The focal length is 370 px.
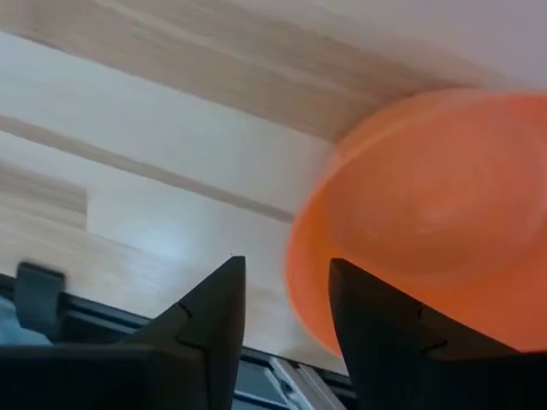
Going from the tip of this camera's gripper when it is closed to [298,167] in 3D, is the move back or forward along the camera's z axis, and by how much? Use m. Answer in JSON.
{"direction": "forward", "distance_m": 0.044}

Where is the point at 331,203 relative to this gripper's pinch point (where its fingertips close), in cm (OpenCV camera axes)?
(2.0, -2.0, 4.7)

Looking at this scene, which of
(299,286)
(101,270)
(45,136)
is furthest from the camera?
(101,270)

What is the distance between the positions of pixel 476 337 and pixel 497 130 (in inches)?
3.94

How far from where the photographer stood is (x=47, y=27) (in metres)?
0.131

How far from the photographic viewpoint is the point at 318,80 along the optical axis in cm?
13.4

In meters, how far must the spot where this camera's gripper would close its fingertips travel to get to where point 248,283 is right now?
0.086

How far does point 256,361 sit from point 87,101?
0.565 feet

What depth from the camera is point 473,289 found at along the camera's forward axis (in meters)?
0.168

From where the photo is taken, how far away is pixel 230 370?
0.080m

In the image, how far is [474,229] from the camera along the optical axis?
159mm

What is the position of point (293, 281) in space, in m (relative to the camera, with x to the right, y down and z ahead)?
(0.007, 0.027, 0.129)

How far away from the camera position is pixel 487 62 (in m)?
0.126

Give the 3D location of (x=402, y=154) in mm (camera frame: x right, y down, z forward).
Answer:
(49, -19, 145)

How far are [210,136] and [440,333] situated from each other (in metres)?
0.112

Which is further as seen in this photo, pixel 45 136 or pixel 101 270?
pixel 101 270

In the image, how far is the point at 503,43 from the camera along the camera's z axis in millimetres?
123

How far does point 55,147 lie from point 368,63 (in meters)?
0.136

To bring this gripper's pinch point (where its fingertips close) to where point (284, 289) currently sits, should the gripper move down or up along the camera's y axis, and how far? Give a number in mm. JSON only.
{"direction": "down", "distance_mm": 24}

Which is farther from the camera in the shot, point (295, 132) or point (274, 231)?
point (274, 231)

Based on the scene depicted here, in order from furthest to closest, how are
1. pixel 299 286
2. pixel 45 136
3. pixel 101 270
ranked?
pixel 101 270
pixel 45 136
pixel 299 286

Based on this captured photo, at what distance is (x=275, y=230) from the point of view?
17.1 cm

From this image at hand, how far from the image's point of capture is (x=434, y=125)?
138 millimetres

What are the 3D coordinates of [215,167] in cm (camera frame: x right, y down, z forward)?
(-2.5, -1.6, 15.7)

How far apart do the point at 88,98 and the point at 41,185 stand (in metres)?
0.056

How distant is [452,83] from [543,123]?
34 mm

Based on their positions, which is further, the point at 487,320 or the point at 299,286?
the point at 487,320
